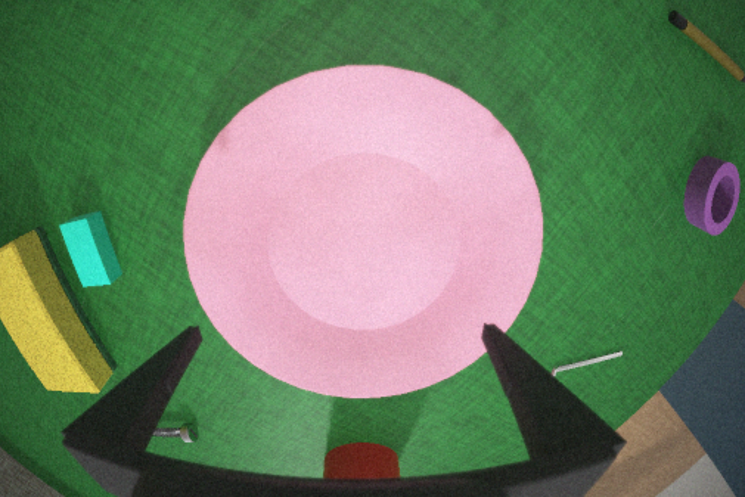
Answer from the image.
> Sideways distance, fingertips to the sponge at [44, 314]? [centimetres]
18.0 cm left.
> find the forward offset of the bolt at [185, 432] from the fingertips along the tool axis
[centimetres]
4.0 cm.
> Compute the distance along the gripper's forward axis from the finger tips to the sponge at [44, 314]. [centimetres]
2.3 cm.
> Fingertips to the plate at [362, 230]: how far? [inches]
2.2 in.
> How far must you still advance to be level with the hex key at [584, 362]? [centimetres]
5.7 cm.
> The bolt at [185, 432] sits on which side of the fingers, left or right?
Left.
